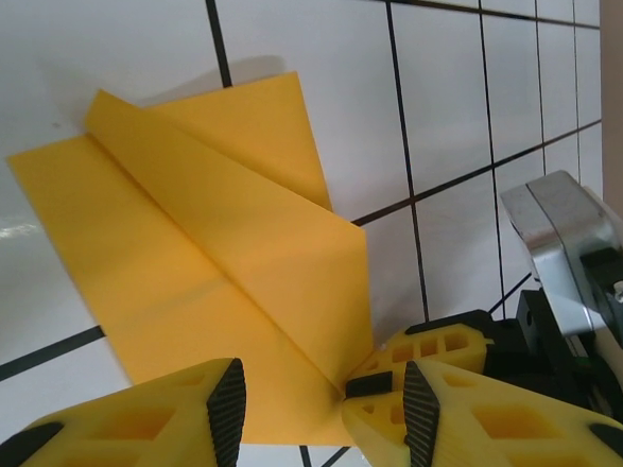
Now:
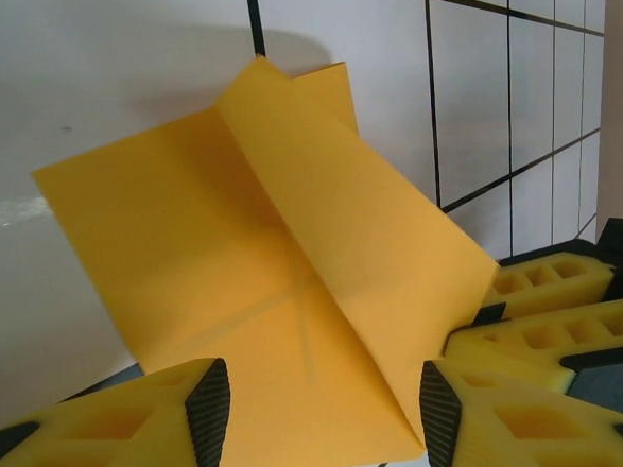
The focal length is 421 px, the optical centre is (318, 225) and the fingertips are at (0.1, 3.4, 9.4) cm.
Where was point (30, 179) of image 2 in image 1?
[4, 163]
